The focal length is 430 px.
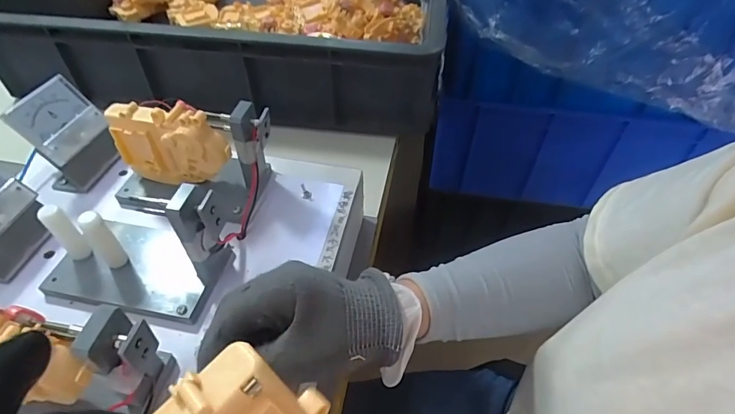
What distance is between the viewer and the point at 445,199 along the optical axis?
99.3 cm

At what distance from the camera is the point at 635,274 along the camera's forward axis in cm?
25.1

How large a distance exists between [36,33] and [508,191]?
2.589 feet

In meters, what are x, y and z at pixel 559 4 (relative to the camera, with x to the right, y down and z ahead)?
(0.266, -0.281, 0.596)

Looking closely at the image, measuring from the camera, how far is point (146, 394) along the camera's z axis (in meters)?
0.257

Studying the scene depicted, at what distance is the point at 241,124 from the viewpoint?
33.9 centimetres

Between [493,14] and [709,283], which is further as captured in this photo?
[493,14]

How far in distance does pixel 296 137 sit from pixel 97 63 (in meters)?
0.272

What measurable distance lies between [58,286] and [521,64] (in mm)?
631

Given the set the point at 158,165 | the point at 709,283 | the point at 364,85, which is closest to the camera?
the point at 709,283

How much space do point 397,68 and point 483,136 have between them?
13.73 inches

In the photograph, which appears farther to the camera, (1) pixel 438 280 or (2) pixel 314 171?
(2) pixel 314 171

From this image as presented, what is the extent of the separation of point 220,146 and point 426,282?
0.195 m

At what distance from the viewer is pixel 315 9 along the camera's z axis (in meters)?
0.695

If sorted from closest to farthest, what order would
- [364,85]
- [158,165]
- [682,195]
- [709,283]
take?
[709,283] → [682,195] → [158,165] → [364,85]

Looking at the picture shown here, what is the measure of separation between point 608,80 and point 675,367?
583 mm

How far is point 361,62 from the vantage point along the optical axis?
482 millimetres

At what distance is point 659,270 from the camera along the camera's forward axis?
0.237m

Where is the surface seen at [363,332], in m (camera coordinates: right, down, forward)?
(-0.002, 0.075, 0.258)

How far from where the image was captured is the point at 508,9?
2.011 feet

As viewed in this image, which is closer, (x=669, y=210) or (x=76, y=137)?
(x=669, y=210)

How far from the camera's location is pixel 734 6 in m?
0.566

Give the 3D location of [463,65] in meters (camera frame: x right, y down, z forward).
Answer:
(0.149, -0.220, 0.670)
